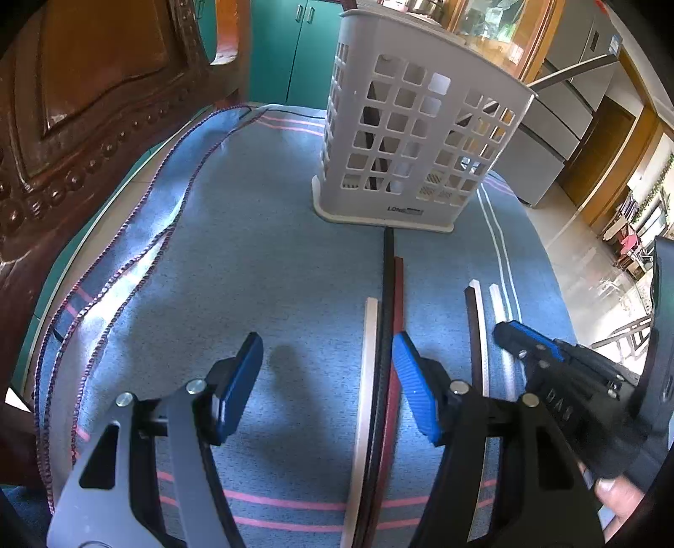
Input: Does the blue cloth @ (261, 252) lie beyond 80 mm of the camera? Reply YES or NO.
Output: YES.
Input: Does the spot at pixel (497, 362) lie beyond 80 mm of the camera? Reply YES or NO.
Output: YES.
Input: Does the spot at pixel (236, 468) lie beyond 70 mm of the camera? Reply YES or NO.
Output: YES.
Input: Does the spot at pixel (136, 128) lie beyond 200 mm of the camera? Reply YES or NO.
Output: NO.
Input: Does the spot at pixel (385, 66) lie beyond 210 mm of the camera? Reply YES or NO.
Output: NO.
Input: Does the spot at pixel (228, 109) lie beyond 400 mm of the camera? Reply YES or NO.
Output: NO.
